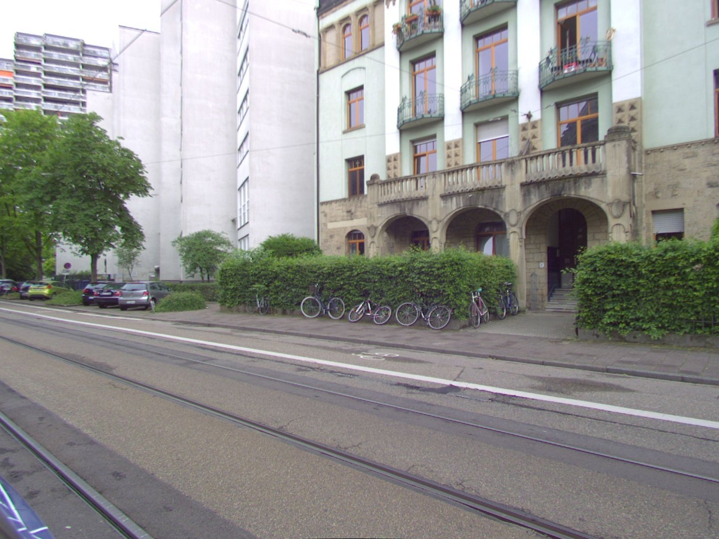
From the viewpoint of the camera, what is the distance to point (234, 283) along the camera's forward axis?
18.6 meters

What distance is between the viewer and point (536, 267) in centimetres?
1599

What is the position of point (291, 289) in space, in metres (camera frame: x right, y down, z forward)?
(-2.50, 0.69, 16.38)

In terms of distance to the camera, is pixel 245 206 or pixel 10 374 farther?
pixel 245 206

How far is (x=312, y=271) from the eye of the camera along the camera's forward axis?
15.6 m

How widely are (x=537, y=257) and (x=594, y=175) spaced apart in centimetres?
354

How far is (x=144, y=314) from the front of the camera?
20.7 metres

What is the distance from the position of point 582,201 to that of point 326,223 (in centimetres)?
1268

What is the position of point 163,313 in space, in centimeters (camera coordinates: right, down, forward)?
(-899, 198, 2056)

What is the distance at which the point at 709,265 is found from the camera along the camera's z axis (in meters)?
8.54

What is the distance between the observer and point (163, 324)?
16509 mm

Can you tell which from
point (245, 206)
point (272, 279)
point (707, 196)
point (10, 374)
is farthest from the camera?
point (245, 206)

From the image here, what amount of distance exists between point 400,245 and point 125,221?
19948mm

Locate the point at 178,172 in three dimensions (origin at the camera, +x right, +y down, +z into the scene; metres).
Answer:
(-15.69, -8.19, 38.69)

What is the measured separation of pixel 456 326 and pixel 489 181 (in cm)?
604

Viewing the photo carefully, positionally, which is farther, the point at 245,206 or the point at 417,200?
the point at 245,206

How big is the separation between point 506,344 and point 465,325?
8.15 feet

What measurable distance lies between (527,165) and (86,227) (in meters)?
26.0

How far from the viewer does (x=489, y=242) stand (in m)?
17.6

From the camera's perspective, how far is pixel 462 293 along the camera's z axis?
1201 centimetres

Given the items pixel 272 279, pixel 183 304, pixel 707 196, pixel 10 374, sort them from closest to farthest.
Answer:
pixel 10 374
pixel 707 196
pixel 272 279
pixel 183 304

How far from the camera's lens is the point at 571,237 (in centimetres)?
1685

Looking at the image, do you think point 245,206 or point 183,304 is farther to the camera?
point 245,206
